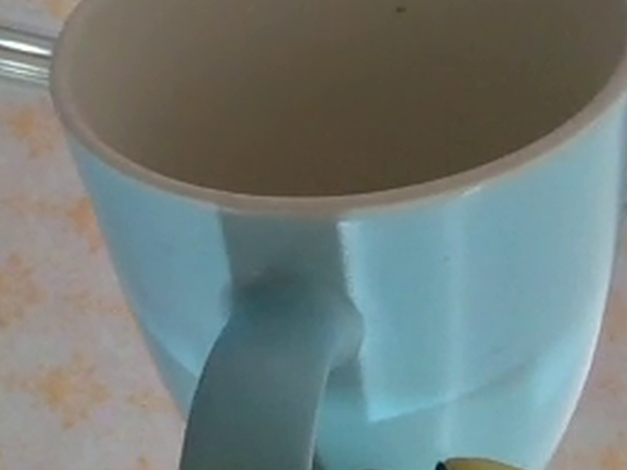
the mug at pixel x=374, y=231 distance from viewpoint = 0.11 m
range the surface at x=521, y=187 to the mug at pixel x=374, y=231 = 0.02 m
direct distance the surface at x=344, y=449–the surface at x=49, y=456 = 0.62 m
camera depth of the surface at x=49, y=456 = 0.71 m
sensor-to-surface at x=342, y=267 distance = 0.12 m
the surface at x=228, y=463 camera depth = 0.10 m
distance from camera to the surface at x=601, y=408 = 0.90 m
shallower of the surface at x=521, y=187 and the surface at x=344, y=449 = the surface at x=521, y=187
